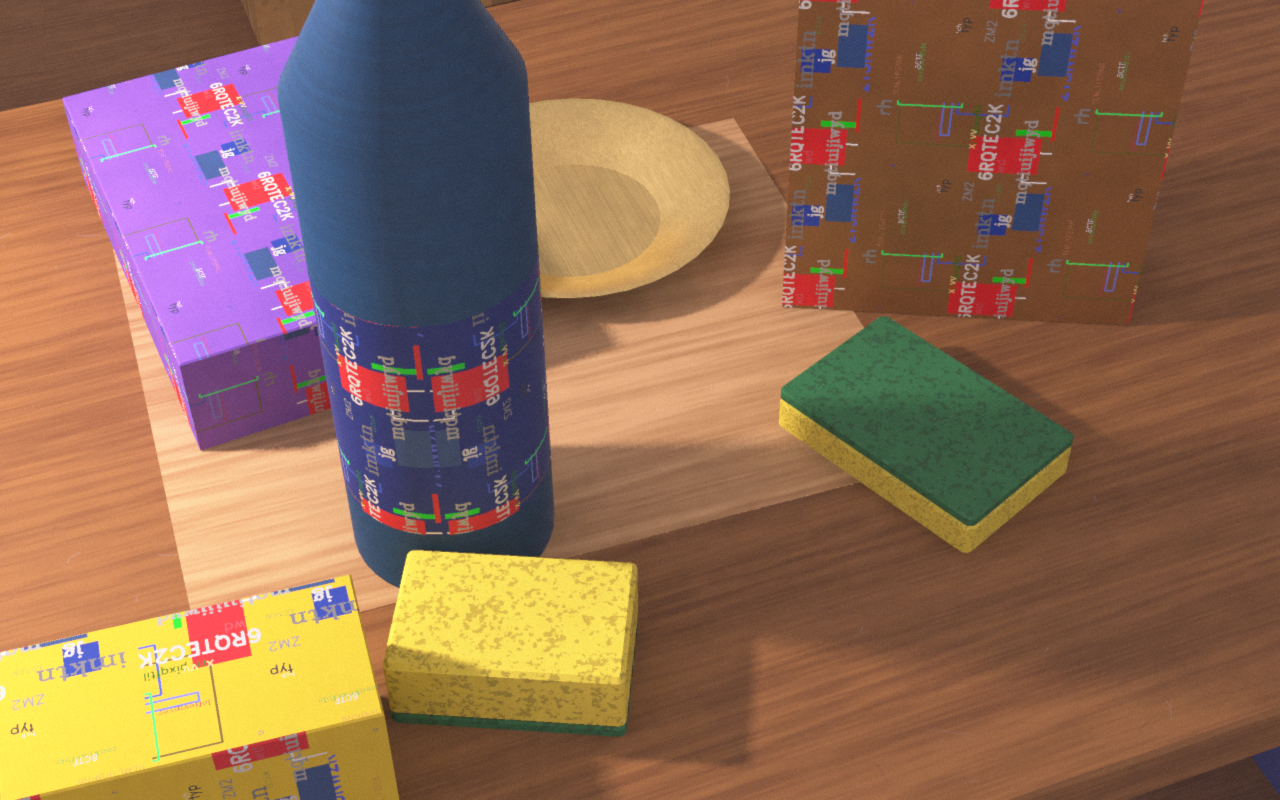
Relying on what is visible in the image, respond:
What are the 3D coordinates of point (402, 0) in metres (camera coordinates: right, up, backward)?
(-0.078, 0.131, -0.627)

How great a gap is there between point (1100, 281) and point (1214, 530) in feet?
0.455

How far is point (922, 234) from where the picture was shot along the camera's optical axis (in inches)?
35.13

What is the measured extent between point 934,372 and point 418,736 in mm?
287

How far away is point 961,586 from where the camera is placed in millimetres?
807

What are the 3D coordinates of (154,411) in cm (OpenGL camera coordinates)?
(-22.6, -0.5, -88.6)

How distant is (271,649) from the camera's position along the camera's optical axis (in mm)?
692

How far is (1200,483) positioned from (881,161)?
0.664 ft

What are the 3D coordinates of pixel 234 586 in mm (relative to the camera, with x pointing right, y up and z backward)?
(-172, -79, -811)

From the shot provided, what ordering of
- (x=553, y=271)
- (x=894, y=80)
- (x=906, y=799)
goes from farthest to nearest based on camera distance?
1. (x=553, y=271)
2. (x=894, y=80)
3. (x=906, y=799)

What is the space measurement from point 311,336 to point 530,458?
0.137 meters

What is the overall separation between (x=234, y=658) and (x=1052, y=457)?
0.361 metres

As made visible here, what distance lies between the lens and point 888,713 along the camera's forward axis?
761 mm

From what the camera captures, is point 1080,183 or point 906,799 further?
point 1080,183

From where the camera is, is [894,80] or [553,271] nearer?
[894,80]

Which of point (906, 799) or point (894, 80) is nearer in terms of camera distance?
point (906, 799)

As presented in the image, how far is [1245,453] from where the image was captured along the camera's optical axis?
86.1 cm

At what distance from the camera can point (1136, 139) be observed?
84.4 centimetres

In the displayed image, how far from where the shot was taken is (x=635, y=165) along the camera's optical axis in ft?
3.289

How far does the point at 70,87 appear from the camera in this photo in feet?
7.910

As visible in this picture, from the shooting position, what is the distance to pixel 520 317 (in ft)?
2.367

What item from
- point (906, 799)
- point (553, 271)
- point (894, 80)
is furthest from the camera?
point (553, 271)

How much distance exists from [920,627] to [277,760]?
0.274 m
